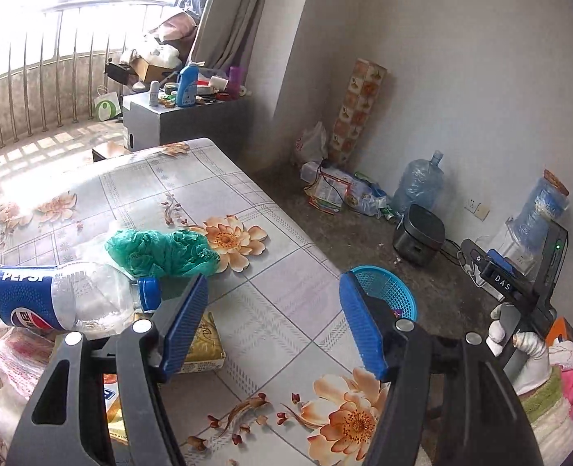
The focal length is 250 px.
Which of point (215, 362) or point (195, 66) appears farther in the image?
point (195, 66)

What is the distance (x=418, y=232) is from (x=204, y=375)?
1.100m

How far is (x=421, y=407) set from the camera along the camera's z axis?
44 mm

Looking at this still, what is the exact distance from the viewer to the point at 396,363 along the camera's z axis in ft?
0.208

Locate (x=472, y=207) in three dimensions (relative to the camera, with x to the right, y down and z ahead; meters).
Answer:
(1.190, -0.136, 1.280)

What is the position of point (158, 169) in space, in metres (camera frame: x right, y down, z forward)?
(-0.220, -0.106, 0.384)

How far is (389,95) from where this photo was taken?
1.331m

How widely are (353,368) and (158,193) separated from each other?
1.143 ft

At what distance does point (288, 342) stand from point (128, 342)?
198 mm

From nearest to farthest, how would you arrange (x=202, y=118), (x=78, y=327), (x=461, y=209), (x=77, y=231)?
(x=78, y=327) → (x=77, y=231) → (x=202, y=118) → (x=461, y=209)

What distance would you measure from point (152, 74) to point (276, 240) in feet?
4.689

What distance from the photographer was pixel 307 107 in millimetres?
1405

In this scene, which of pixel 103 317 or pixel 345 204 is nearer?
pixel 103 317

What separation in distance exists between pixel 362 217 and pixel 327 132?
24.87 inches

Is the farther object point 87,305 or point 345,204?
point 345,204

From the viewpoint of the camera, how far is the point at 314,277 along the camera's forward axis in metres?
0.313

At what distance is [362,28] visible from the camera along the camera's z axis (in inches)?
47.29

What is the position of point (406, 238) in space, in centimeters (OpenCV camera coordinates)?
(57.4, 3.3, 111.5)

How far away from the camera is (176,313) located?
8.1cm

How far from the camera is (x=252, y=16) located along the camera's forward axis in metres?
1.009

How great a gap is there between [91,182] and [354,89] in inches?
55.45

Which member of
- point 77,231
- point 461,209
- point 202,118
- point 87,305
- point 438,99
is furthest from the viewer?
point 461,209

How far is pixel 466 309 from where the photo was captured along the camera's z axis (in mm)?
1011
